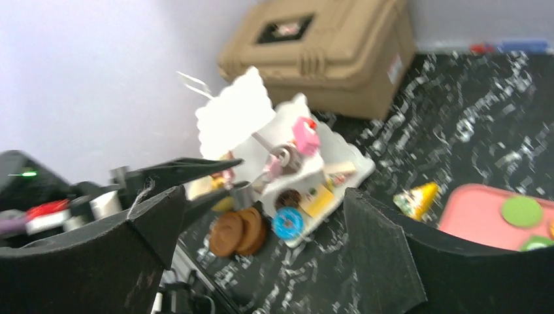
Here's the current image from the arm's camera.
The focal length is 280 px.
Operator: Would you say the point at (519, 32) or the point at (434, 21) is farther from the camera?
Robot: the point at (434, 21)
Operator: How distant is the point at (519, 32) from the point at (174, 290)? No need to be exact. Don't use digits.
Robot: thirty-two inches
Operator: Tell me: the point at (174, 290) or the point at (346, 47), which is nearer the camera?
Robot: the point at (346, 47)
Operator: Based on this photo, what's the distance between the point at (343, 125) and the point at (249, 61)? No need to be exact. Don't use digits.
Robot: ten inches
